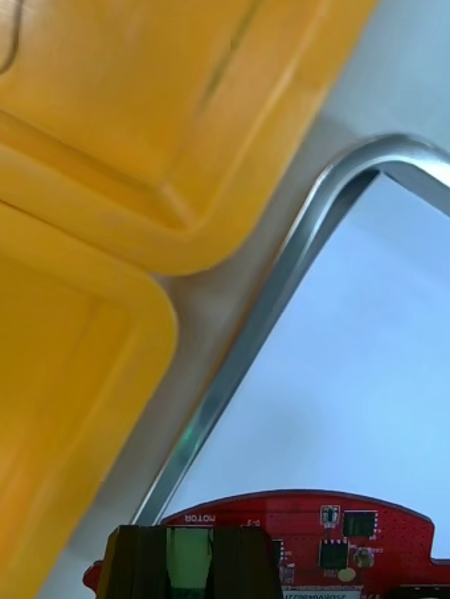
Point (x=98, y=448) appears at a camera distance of 18.1 centimeters.
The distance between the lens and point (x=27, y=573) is 19.1 centimeters.
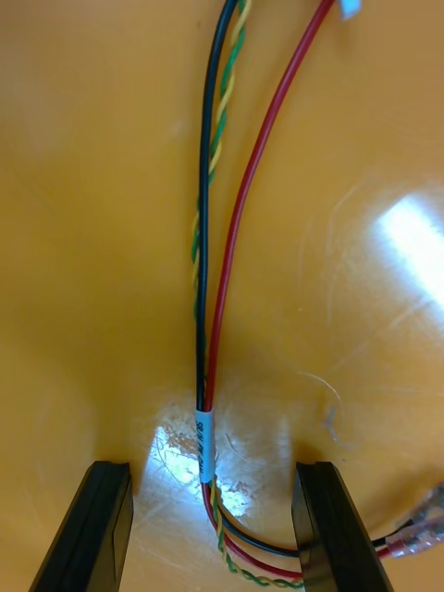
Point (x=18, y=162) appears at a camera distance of 7.3 centimeters.
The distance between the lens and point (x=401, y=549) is 10.9 centimeters.
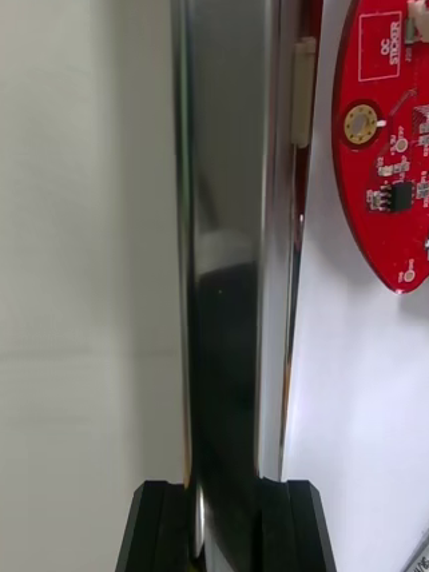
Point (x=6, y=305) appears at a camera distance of 13.9 centimeters.
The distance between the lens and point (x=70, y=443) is 16.1 centimeters.
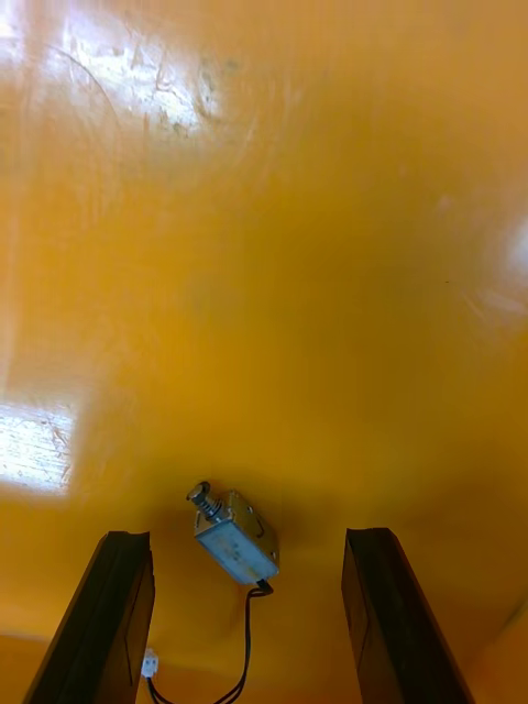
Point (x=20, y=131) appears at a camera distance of 7.5 centimeters.
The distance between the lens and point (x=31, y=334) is 8.9 centimeters.
